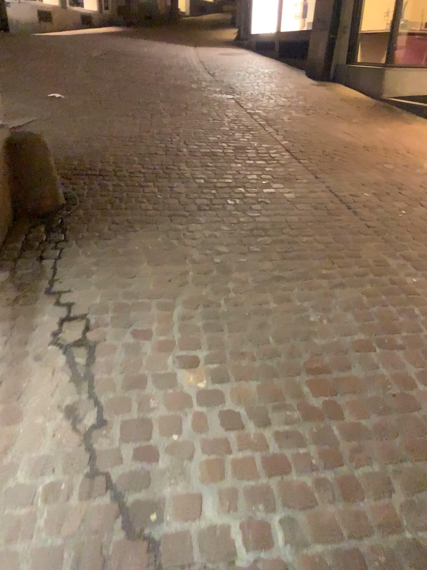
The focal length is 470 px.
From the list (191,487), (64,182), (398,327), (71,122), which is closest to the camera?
(191,487)

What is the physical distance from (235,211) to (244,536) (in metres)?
2.25

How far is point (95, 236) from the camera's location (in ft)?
9.04

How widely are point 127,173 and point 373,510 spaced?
117 inches

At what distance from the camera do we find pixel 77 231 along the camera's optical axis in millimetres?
2793

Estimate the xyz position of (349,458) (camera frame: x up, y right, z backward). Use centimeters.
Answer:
(-58, 44, -151)

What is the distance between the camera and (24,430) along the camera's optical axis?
1.53 m

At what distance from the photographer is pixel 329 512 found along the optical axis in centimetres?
135

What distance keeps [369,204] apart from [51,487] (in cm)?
290

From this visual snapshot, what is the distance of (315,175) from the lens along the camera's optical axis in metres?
3.96

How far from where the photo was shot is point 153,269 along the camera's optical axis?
247cm

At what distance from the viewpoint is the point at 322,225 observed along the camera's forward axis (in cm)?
311

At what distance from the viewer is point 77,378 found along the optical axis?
1.75 metres

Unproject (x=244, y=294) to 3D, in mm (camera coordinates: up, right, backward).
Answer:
(-74, 157, -2316)

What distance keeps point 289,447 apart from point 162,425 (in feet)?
1.40

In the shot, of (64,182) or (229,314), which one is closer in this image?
(229,314)

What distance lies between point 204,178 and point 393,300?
1.91 m

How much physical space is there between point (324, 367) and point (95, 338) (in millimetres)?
943

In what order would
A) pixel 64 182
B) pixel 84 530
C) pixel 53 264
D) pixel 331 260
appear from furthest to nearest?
pixel 64 182 > pixel 331 260 > pixel 53 264 > pixel 84 530

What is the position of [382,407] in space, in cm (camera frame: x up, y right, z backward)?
(-47, 62, -171)

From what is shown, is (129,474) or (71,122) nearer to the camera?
(129,474)

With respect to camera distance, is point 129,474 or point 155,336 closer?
point 129,474

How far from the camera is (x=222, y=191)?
3.50m
